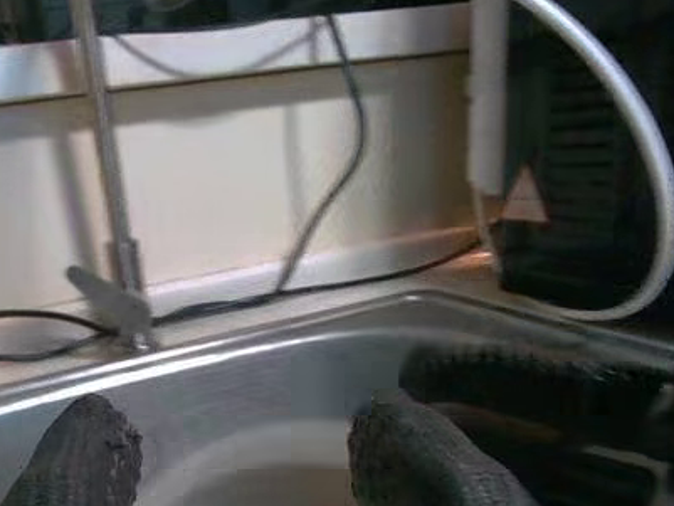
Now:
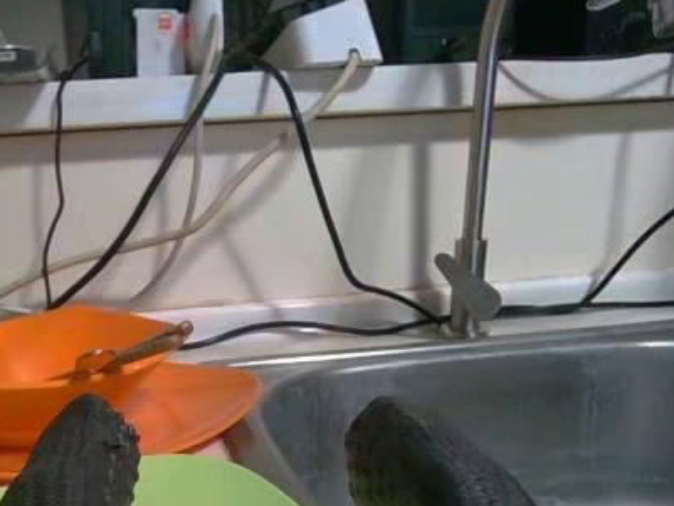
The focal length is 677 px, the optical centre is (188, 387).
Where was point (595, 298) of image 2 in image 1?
[288, 284]
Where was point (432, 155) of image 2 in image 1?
[75, 147]
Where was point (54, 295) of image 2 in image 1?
out of view
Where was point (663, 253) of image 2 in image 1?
[350, 227]
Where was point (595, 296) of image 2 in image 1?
[287, 283]
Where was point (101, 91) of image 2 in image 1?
out of view
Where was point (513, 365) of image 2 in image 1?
[181, 378]
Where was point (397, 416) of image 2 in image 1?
on the gripper
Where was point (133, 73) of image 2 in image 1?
out of view
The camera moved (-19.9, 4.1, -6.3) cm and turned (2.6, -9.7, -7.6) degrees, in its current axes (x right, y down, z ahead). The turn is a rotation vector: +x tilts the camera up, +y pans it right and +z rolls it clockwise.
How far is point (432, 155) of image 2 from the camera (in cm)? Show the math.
Same point in image 1: (75, 147)
Lens distortion: small
Without the rotation = (75, 147) rotated by (-2.6, 9.7, 7.6) degrees = (221, 178)
Disparity in x = 221 − 432 = -211 px
Pixels from centre = 221 − 188 = 33 px
Depth = (focal length × move right − pixels from centre × move ahead) / disparity = (677 × (-19.9) − 33 × (-6.3)) / (-211) = (-13472.3 − (-207.9)) / (-211) = -13264.4 / (-211) = 62.9 cm
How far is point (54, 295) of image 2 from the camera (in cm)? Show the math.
Same point in image 1: out of view, so can't triangulate
Depth ≈ 58.4 cm
